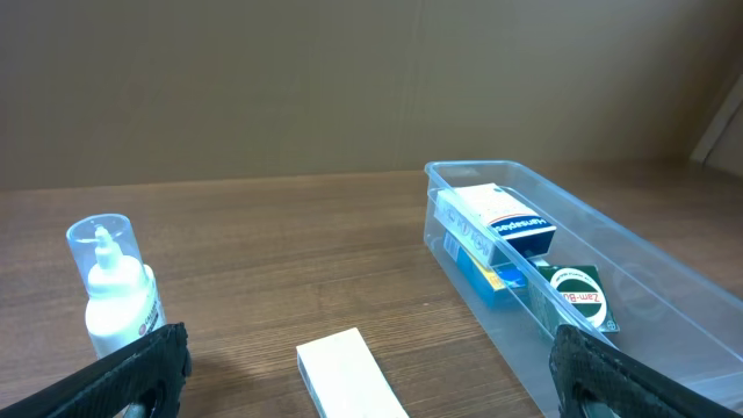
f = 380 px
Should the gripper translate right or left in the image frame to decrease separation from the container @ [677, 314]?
Right

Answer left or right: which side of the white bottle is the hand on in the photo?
Right

